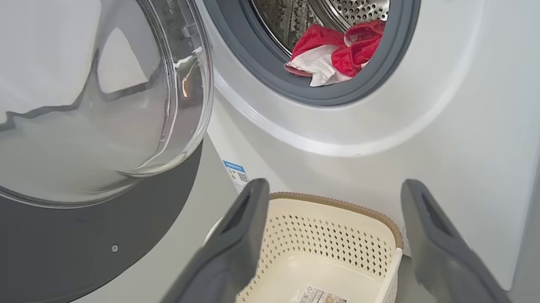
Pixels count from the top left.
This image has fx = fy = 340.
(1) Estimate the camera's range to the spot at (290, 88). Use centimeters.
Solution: 49.5
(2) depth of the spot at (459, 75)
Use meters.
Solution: 0.300
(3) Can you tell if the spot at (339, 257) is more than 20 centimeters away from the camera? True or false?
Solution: True
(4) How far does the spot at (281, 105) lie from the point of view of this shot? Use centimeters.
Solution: 52.5
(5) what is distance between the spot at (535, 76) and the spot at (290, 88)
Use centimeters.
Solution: 31.5
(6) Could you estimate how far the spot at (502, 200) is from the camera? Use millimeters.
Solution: 345
